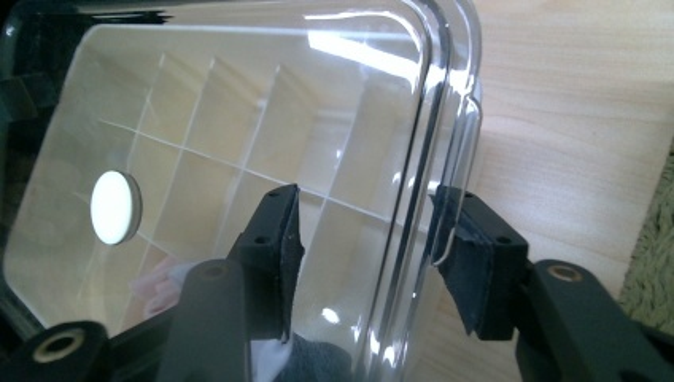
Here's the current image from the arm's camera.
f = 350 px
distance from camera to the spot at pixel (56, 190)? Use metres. 0.251 metres
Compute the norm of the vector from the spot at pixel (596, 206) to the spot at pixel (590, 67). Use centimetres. 6.6 centimetres
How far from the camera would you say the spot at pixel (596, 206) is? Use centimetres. 15.3 centimetres
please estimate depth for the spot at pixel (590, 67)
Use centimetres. 16.3 centimetres
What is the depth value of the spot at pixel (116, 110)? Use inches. 10.5 inches
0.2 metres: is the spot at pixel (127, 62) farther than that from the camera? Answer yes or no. Yes
